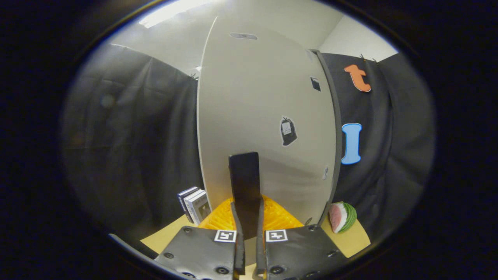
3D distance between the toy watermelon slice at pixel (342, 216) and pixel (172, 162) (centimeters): 113.4
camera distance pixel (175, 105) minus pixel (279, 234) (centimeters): 73.7
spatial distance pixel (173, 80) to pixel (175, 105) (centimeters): 24.9
